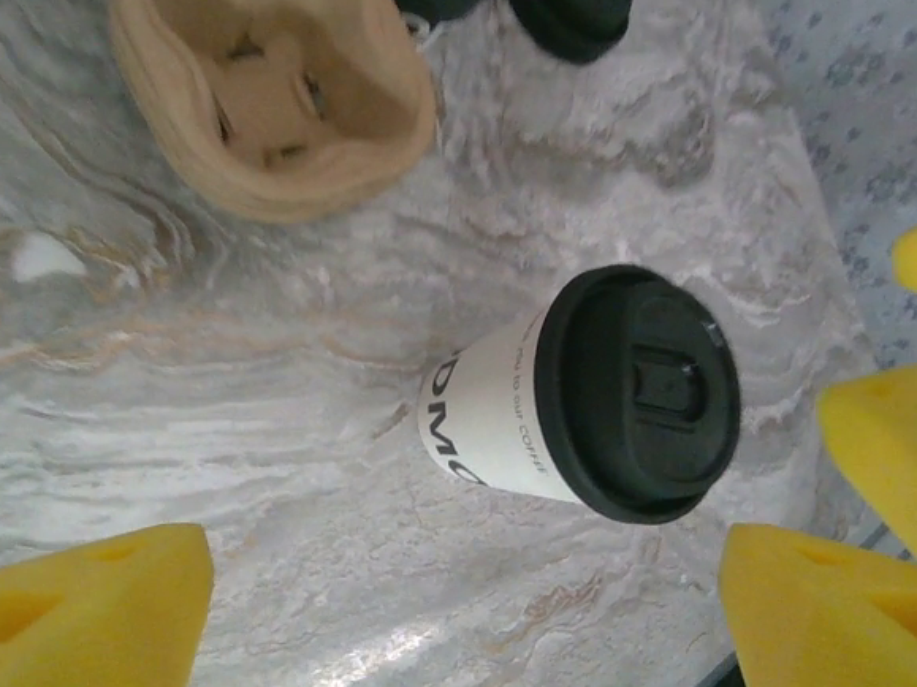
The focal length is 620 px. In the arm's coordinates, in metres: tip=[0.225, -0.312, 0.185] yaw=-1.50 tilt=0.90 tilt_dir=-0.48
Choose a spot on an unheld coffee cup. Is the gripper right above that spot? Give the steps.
Unheld coffee cup: pixel (575, 406)
Where the gripper would land: (211, 526)
Gap right in the picture ~ 0.079 m
Gap up in the picture ~ 0.038 m
Picture right, in the arm's axes = (cos(yaw), sin(yaw)) = (cos(-1.50), sin(-1.50)) = (0.071, -0.997)
Picture up, in the arm's axes = (-sin(yaw), cos(yaw)) = (0.997, 0.071)
Move = gap right * picture right + gap up * picture up = 0.079 * (0.071, -0.997) + 0.038 * (0.997, 0.071) = (0.043, -0.076) m
Target = tip + move = (0.225, -0.312) + (0.043, -0.076) = (0.268, -0.388) m
Distance to move = sqrt(0.043**2 + (-0.076)**2) = 0.087 m
Lined up (within 0.02 m)? 0.087 >= 0.02, so no
